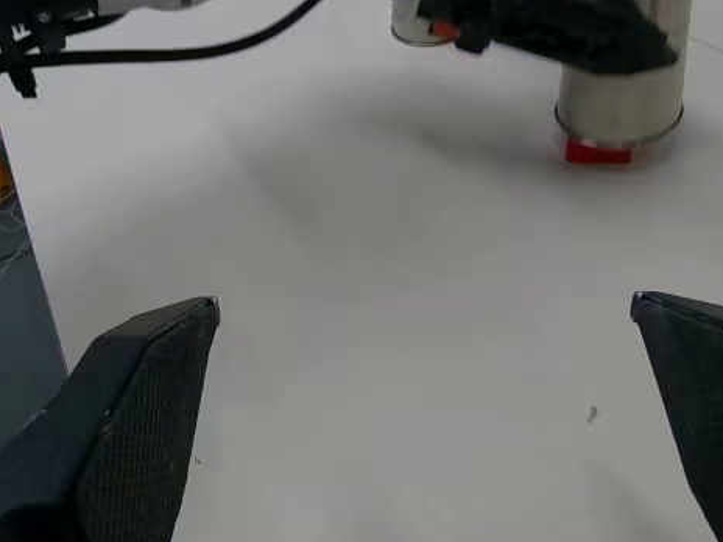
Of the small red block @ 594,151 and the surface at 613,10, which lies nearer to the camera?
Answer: surface at 613,10
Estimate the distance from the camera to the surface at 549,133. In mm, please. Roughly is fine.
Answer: 316
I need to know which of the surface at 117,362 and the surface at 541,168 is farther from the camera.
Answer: surface at 541,168
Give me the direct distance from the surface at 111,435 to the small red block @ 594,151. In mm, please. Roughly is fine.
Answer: 274
